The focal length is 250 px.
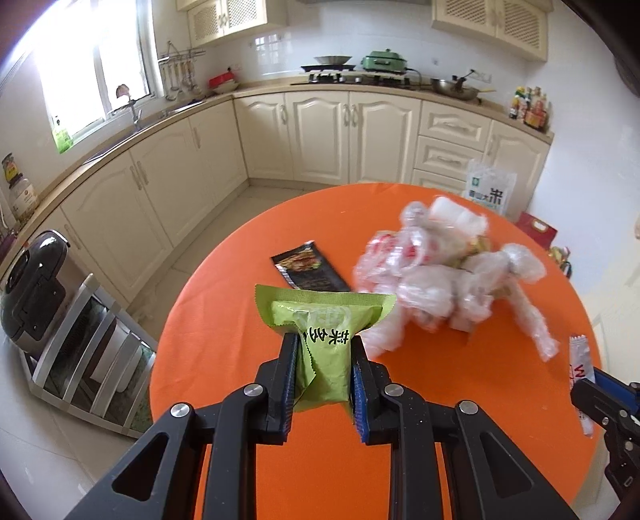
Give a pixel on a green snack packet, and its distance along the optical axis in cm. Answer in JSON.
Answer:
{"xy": [325, 339], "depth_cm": 10.2}

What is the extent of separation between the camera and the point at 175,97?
1369 mm

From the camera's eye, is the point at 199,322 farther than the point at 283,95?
No

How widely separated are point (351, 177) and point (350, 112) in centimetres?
47.4

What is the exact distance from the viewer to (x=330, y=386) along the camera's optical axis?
0.306 ft

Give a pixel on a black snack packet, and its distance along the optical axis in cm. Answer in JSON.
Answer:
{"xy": [310, 270], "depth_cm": 31.7}

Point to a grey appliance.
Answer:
(36,288)

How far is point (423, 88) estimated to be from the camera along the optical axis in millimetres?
1176

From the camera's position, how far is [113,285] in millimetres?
1016

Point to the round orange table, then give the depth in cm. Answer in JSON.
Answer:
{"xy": [224, 304], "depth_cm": 27.8}

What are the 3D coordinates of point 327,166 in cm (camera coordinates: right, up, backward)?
(4.4, 78.0, -161.1)

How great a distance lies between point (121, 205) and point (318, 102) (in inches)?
49.77

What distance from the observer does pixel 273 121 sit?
4.769 ft

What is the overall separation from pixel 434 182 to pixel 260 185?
4.351 feet

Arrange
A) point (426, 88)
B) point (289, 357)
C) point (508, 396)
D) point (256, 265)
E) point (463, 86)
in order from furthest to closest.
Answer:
point (426, 88)
point (463, 86)
point (256, 265)
point (508, 396)
point (289, 357)

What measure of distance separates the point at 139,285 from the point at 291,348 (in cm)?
151.2

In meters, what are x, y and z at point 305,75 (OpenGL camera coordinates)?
(-0.131, 1.639, -1.515)

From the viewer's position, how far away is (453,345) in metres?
0.238

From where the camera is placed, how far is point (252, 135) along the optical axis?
1.586 meters

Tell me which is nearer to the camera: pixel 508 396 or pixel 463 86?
pixel 508 396

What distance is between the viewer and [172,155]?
1.138 meters
